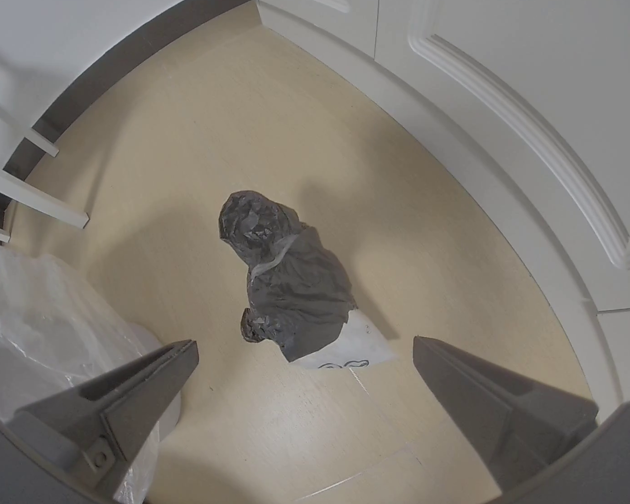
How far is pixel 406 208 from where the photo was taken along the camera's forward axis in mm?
290

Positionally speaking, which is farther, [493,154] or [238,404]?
[238,404]

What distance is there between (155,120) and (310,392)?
1.789 feet

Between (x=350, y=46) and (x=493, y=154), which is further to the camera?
(x=350, y=46)

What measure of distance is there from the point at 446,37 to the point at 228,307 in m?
0.374

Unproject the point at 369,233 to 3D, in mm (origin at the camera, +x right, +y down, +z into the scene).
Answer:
(68, -22, 288)

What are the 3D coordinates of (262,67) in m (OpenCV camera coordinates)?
(-0.102, -0.360, 0.371)

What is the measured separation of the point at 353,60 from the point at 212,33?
1.512ft

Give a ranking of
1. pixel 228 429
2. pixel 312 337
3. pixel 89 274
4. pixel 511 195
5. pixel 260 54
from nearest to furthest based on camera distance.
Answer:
pixel 312 337, pixel 511 195, pixel 228 429, pixel 89 274, pixel 260 54

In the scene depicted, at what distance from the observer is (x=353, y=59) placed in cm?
28.1

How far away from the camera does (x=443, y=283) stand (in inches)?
10.49

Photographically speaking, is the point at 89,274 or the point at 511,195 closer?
the point at 511,195

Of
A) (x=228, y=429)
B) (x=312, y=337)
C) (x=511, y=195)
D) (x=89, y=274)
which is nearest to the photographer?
(x=312, y=337)

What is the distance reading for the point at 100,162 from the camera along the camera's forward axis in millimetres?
366

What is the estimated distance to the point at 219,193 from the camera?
0.318 m

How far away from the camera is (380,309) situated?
26.8 centimetres

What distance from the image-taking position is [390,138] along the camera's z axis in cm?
31.2

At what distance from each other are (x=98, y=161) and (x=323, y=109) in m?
0.494

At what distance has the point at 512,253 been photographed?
26.3 cm

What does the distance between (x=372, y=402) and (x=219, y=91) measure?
0.554 meters

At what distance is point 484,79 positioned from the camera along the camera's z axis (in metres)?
0.148

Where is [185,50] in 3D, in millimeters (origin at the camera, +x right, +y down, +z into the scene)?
(-333, -516, 422)

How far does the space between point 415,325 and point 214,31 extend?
31.32 inches
